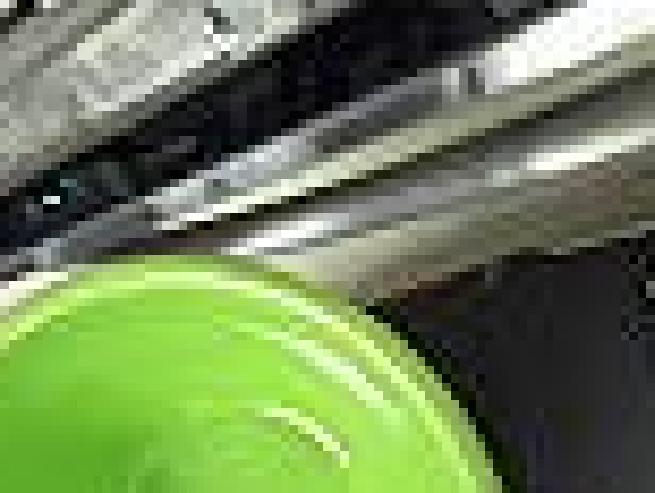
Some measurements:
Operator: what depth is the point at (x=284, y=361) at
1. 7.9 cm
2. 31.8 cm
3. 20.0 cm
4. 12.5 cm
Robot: 3
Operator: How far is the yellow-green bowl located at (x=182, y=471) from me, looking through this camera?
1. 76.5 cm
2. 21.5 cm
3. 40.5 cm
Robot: 2
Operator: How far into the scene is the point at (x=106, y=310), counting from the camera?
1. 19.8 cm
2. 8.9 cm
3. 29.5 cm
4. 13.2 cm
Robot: 1
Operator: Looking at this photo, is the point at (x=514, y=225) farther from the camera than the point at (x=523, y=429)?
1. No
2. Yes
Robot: 2
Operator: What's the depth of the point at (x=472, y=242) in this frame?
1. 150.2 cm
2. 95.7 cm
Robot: 2
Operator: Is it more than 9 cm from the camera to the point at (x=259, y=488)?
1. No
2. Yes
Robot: 2
